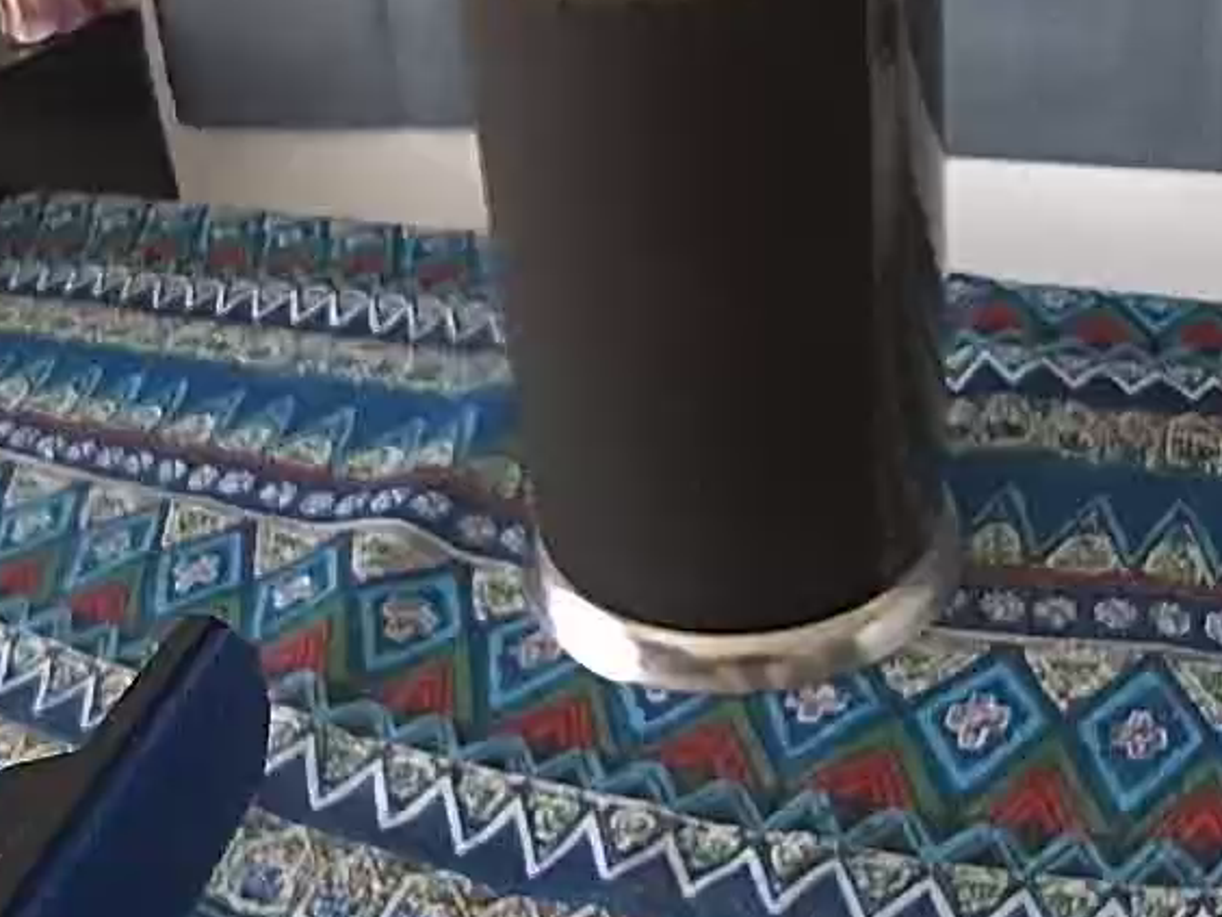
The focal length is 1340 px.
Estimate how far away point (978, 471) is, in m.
0.381
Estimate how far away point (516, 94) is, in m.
0.271
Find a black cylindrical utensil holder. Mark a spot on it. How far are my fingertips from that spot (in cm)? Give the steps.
Where the fingertips would meet: pixel (770, 628), depth ≈ 12.9 cm
Black cylindrical utensil holder: pixel (711, 172), depth ≈ 26.2 cm
Ahead = object depth − fingertip depth = 26.2 − 12.9 = 13.3 cm
Right of the fingertips ≈ -1.0 cm
Down from the fingertips ≈ -5.4 cm
Distance = √(ahead² + right² + down²) = √(13.3² + (-1.0)² + (-5.4)²) = 14.4 cm
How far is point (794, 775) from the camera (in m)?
0.280
